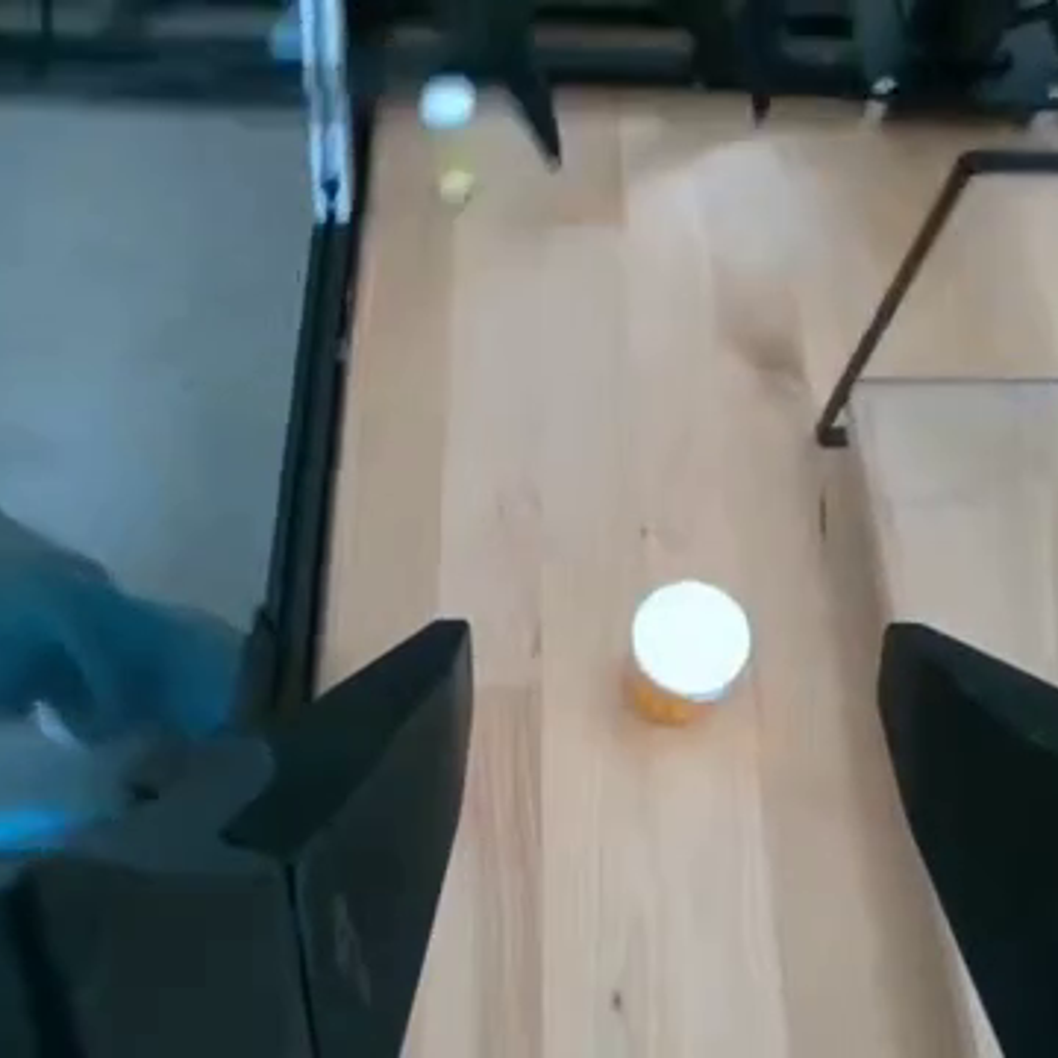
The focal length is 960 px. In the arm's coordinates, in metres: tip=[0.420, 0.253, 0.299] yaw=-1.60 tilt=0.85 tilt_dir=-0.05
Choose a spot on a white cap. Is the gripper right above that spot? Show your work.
White cap: pixel (689, 618)
Spot straight below the gripper: (587, 939)
Gap right in the image ≈ 0.037 m
Gap up in the image ≈ 0.110 m
Image right, in the arm's axes = (cos(yaw), sin(yaw)) = (cos(-1.60), sin(-1.60)) = (-0.029, -1.000)
Image up, in the arm's axes = (-sin(yaw), cos(yaw)) = (1.000, -0.029)
Move = gap right × image right + gap up × image up = 0.037 × (-0.029, -1.000) + 0.110 × (1.000, -0.029) = (0.109, -0.040) m
Target = tip + move = (0.420, 0.253) + (0.109, -0.040) = (0.529, 0.213) m
Length of the move = √(0.109² + (-0.040)²) = 0.116 m
Lined up (within 0.02 m)? 0.116 ≥ 0.02, so no
